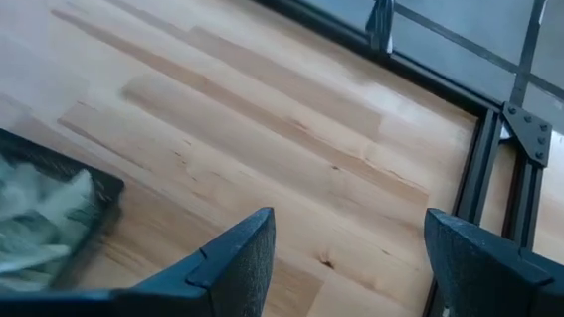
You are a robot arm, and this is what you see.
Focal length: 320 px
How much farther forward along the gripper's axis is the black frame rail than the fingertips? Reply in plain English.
24.7 cm from the fingertips.
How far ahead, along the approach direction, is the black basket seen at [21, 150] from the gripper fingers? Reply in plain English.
Still 11.2 cm.
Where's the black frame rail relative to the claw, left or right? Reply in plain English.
I'm going with right.
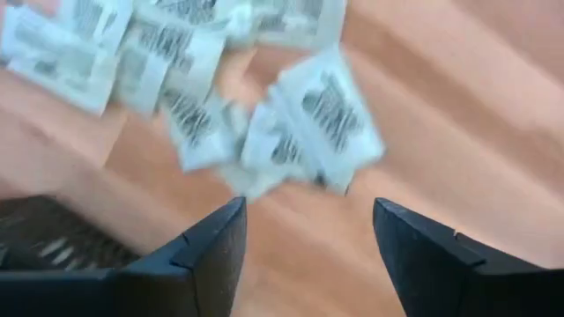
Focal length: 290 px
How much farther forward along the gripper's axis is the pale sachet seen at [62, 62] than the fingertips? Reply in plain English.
6.7 cm from the fingertips.
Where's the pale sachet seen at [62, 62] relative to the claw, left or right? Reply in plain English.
I'm going with left.
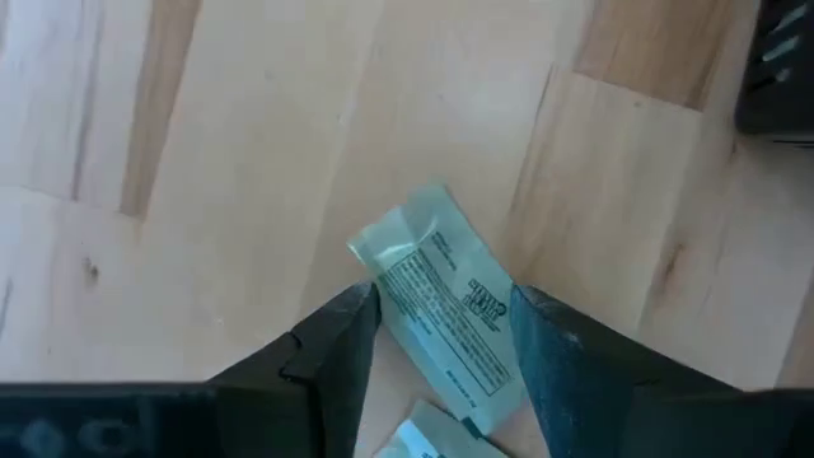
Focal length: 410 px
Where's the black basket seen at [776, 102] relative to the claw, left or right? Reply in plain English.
I'm going with right.
